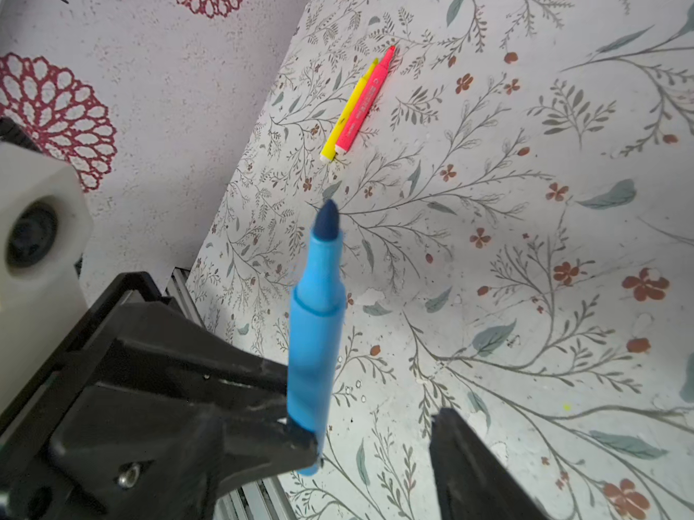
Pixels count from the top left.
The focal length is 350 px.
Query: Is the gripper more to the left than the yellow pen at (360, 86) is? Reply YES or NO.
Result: YES
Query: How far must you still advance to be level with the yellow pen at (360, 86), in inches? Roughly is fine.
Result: 14
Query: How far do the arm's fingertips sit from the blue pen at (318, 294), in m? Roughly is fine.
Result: 0.04
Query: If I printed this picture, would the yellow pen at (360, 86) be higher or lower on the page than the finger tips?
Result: higher
